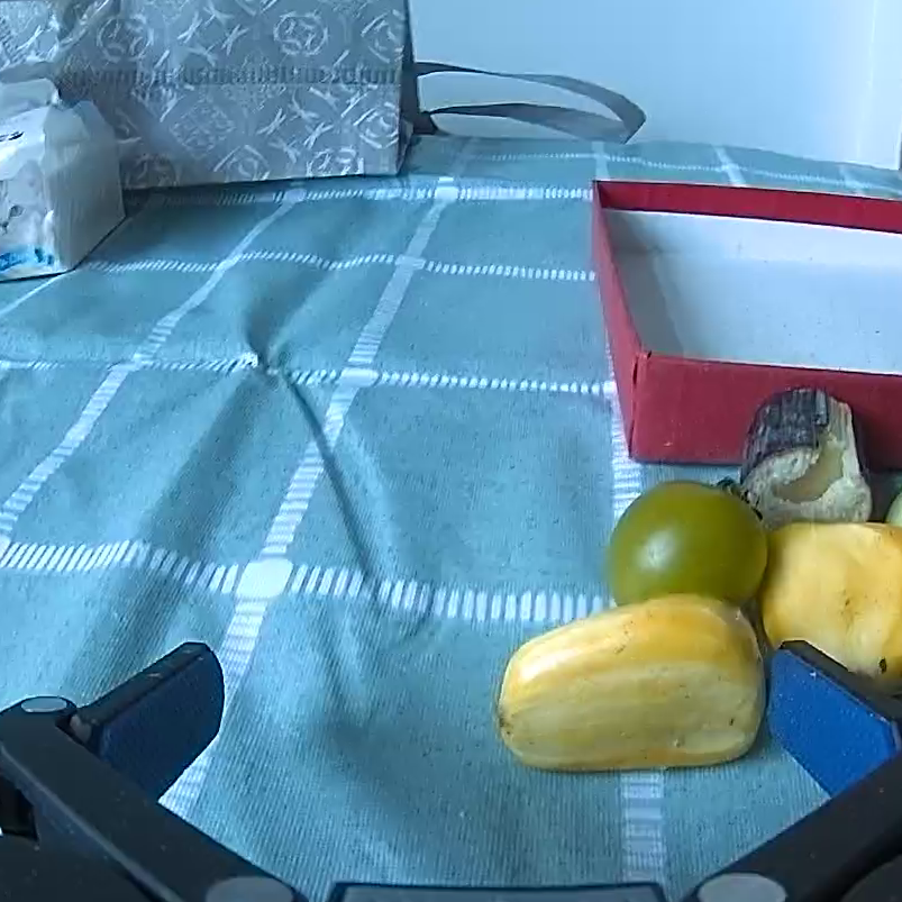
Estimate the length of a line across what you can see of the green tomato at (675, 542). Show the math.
Physical size ~ 3.5 cm
Edges: (609, 542), (767, 543)
Apparent size = sqrt((767 - 609)**2 + (543 - 542)**2) = 158 px
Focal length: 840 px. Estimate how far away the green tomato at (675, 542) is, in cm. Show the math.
Distance from the camera = focal length * physical size / apparent size = 840 * 3.5 / 158 = 18.6 cm
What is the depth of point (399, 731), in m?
0.162
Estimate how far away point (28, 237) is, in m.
0.357
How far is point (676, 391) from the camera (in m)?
0.227
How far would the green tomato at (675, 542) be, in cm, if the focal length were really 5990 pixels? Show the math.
Distance from the camera = focal length * physical size / apparent size = 5990 * 3.5 / 158 = 132.7 cm
